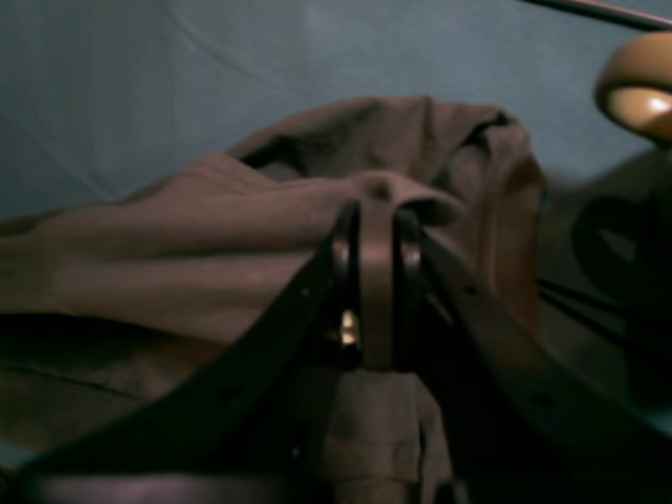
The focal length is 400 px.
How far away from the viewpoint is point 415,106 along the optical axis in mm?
166

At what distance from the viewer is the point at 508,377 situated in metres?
0.06

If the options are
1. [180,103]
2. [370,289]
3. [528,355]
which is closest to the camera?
[528,355]

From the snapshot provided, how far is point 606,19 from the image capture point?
169 mm

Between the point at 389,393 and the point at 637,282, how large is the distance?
0.12 meters

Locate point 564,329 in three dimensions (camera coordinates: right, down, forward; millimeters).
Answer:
(108, 37, 175)

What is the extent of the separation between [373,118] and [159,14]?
0.20 metres

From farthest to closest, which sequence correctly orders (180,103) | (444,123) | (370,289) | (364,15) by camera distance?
(180,103), (364,15), (444,123), (370,289)

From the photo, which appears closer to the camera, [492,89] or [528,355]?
[528,355]

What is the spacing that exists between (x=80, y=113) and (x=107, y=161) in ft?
0.16

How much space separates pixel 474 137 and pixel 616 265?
0.09 metres

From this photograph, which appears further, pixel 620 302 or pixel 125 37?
pixel 125 37

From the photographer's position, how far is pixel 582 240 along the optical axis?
0.565 ft

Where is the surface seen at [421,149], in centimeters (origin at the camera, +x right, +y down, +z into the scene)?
(3.7, -4.4, 16.8)

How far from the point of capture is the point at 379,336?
9.3cm

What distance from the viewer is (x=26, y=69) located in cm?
34.5

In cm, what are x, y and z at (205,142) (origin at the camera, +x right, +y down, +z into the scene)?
(-8.2, -7.0, 26.7)

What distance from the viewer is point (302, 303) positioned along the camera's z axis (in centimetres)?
8.1

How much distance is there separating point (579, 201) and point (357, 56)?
0.14 meters

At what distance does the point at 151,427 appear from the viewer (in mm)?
55

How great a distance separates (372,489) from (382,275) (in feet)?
0.45

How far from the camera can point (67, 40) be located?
32.4 cm

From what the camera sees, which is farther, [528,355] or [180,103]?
[180,103]
